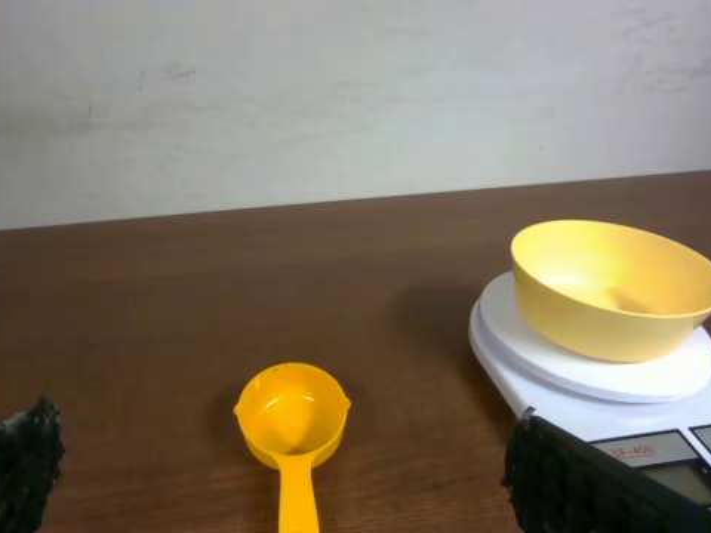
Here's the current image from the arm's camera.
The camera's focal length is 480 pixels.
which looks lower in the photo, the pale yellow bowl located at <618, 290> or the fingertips The fingertips
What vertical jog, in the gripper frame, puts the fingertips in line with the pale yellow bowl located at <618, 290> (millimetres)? Down: 99 millimetres
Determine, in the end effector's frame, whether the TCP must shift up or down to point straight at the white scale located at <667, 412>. Down
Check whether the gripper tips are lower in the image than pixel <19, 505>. No
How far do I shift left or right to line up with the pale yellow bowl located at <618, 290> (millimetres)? Right: 243 millimetres
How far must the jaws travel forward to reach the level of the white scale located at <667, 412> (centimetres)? 14.4 centimetres
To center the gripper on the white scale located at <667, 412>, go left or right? Right
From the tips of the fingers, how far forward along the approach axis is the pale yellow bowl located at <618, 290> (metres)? 0.240 metres
